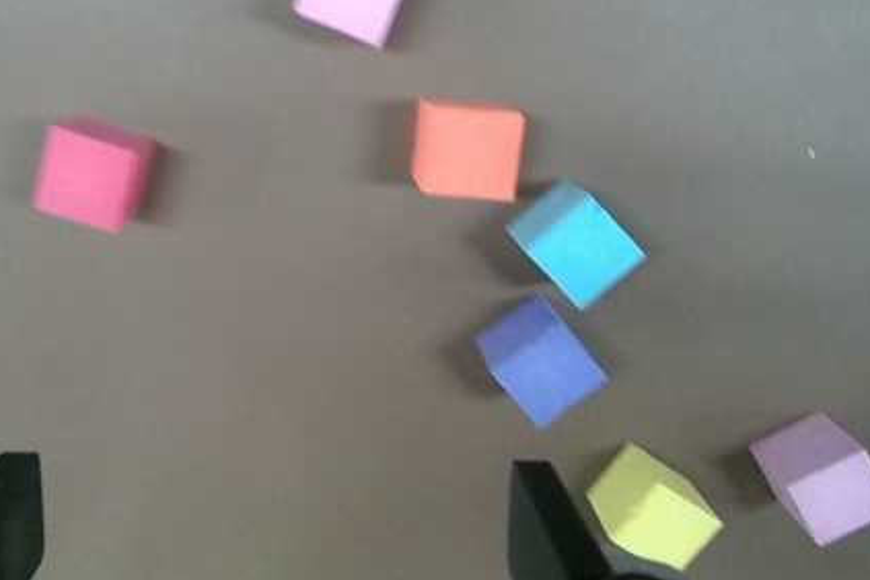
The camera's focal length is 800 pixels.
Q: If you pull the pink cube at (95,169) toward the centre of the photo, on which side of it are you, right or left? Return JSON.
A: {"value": "right"}
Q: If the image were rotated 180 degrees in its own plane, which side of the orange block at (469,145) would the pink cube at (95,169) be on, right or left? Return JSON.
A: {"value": "right"}
